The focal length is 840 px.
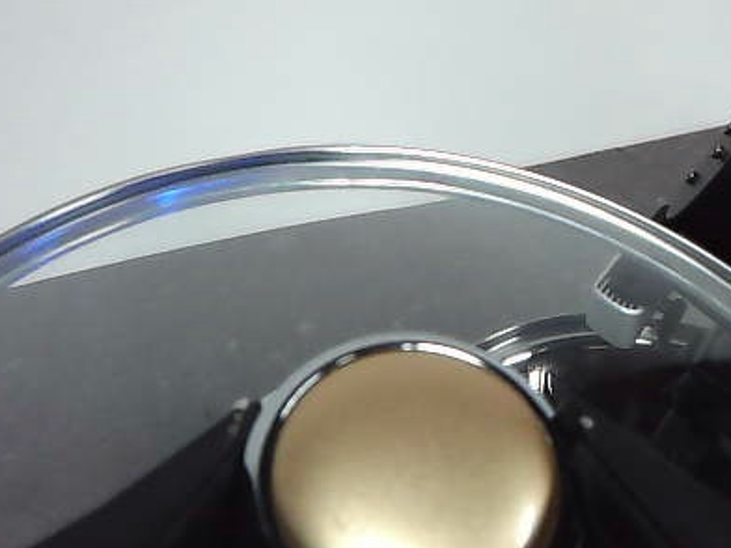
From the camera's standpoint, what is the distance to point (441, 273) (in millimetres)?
802

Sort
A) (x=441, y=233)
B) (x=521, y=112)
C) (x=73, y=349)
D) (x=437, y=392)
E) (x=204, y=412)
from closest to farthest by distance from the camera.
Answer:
(x=437, y=392)
(x=204, y=412)
(x=73, y=349)
(x=441, y=233)
(x=521, y=112)

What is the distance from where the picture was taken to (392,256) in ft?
2.744

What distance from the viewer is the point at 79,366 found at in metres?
0.739

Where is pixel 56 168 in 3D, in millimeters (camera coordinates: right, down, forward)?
(-292, -100, 820)

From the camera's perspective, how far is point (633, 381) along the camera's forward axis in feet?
0.737

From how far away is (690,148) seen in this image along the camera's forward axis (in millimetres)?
960

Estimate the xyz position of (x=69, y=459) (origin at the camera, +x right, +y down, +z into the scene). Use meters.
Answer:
(-0.218, 0.137, 0.644)

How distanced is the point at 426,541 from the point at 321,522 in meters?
0.012

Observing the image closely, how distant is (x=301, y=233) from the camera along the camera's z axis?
88.8 centimetres

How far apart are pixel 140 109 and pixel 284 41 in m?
0.150

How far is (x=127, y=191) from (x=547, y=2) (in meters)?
0.751

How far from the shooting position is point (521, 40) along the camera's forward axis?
2.858 ft

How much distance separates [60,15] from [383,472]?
2.452ft

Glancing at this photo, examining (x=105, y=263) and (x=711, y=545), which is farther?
(x=105, y=263)

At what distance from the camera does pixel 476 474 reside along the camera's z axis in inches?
3.87

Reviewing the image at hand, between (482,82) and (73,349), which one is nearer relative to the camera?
(73,349)
